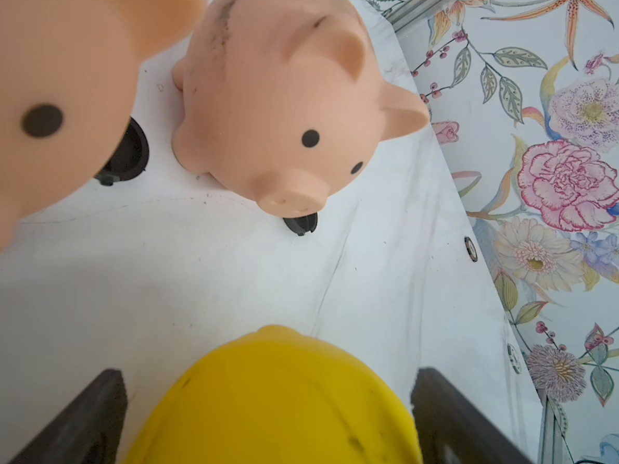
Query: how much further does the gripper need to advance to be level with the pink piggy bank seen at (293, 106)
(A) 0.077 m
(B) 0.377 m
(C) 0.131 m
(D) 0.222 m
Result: A
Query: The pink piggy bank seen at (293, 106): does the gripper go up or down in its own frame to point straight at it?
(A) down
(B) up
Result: B
